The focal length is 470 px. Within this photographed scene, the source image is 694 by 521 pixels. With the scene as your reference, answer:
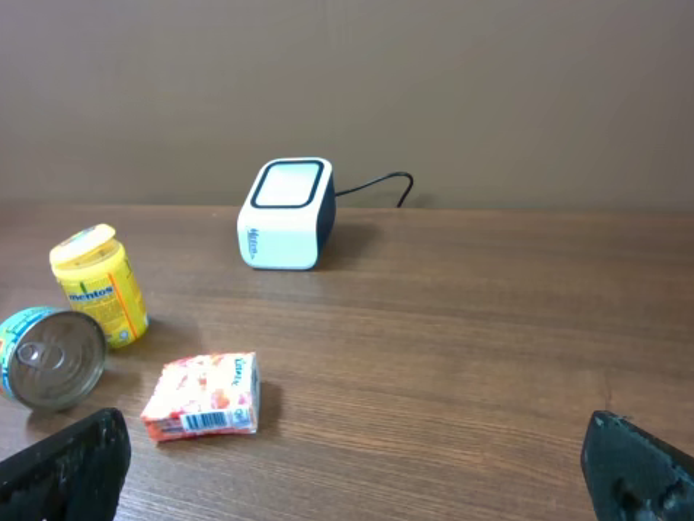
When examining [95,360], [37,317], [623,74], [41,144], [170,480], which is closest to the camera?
[170,480]

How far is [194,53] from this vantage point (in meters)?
0.623

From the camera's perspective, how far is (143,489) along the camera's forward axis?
29.3 cm

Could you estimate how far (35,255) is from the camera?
0.630m

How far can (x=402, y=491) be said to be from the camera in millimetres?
272

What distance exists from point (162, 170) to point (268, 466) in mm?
561

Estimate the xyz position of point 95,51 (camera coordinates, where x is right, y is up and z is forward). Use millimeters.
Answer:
(-352, 293, 662)

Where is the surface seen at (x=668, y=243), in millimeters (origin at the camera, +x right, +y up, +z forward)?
(337, 18, 484)

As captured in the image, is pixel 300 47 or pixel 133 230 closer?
pixel 300 47

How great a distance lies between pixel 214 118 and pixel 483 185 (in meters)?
0.380

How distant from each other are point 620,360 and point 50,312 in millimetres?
421

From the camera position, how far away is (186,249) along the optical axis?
0.593 meters

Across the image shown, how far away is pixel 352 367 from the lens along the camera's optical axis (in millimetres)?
370

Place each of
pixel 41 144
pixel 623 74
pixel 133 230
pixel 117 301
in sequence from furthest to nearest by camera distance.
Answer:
pixel 41 144 > pixel 133 230 > pixel 623 74 > pixel 117 301

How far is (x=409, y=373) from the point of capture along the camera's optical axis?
358 mm

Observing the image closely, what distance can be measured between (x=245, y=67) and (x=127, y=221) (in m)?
0.284

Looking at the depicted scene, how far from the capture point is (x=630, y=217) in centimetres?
54.2

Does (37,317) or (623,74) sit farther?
(623,74)

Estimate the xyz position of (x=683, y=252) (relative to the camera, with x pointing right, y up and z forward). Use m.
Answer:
(0.338, 0.008, 0.464)

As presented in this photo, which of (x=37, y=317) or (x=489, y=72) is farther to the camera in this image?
(x=489, y=72)

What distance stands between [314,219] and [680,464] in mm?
438

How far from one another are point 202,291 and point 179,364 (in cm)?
16.1

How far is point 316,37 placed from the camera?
0.570 m
